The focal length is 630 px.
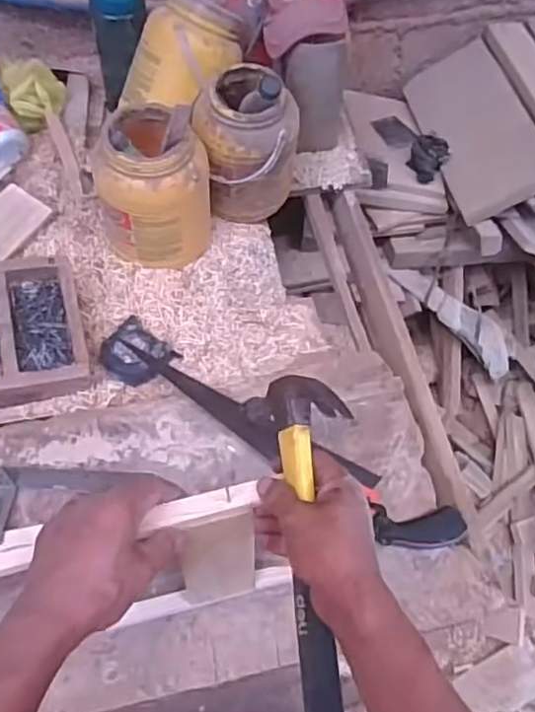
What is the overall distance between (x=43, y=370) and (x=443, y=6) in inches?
45.22

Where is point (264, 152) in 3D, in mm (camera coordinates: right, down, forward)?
(-5, -292, 890)

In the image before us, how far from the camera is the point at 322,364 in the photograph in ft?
2.899

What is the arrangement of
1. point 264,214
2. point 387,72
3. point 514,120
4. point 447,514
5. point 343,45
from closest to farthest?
point 447,514 → point 343,45 → point 264,214 → point 514,120 → point 387,72

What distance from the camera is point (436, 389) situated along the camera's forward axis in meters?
1.584

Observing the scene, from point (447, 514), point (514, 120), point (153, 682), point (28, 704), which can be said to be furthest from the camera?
point (514, 120)

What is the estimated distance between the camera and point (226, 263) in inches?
38.88

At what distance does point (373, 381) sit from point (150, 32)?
635 mm

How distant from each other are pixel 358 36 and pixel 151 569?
1.253m

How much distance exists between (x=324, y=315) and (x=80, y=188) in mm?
637

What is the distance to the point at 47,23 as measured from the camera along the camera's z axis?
1.200 m

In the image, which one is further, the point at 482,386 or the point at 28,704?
the point at 482,386

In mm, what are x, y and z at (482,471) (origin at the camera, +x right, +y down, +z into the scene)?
(476, 257, 1391)

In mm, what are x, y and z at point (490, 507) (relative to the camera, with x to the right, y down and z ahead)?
(481, 327, 1356)

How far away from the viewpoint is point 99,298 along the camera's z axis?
3.047 feet

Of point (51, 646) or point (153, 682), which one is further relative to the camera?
point (153, 682)

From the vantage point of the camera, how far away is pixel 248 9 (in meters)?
1.036

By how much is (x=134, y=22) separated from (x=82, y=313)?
0.472 m

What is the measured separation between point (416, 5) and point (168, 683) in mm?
1344

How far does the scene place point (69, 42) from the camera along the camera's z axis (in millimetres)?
1233

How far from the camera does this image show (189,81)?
94.1 centimetres

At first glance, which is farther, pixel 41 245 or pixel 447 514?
pixel 41 245

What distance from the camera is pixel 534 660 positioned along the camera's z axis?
1.272 metres
